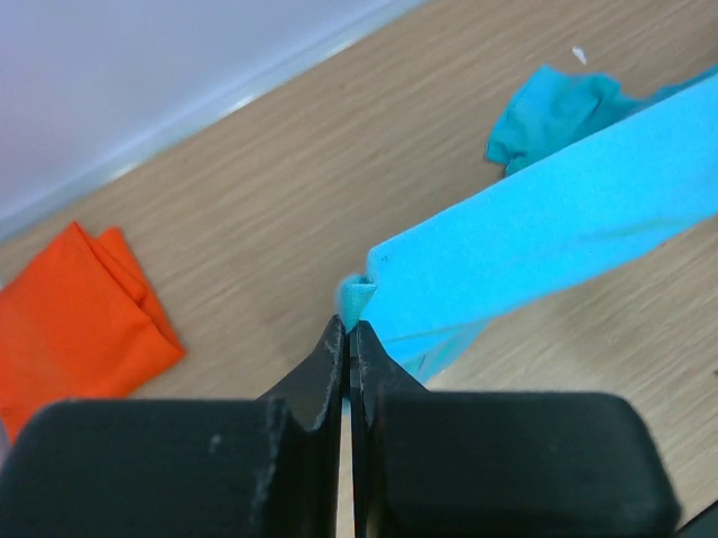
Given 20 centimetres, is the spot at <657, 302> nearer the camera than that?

no

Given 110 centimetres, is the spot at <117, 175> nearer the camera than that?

yes

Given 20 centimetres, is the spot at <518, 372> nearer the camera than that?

no

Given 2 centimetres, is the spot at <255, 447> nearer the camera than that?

no

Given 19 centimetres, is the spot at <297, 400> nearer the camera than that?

yes

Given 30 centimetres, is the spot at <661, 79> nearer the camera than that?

no

